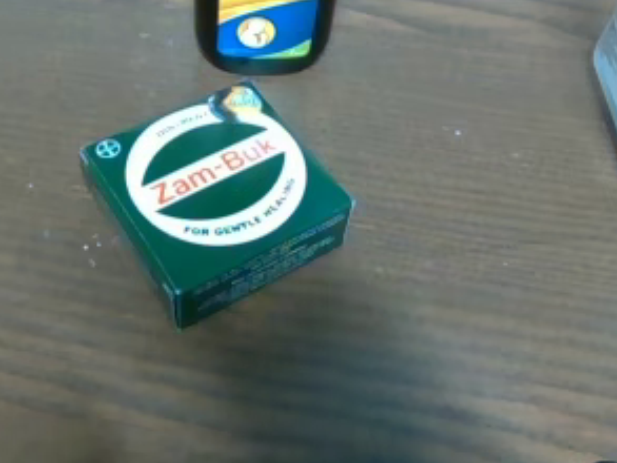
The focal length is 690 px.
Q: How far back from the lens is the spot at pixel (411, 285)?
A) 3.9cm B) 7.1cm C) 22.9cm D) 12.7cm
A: C) 22.9cm
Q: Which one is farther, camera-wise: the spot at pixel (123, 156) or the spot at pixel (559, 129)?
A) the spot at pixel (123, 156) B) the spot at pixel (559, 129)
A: B) the spot at pixel (559, 129)
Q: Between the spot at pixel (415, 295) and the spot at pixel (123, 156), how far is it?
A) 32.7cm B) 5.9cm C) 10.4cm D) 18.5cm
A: C) 10.4cm
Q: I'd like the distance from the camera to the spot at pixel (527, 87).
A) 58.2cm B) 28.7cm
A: B) 28.7cm
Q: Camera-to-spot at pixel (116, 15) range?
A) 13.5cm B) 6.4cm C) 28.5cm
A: C) 28.5cm
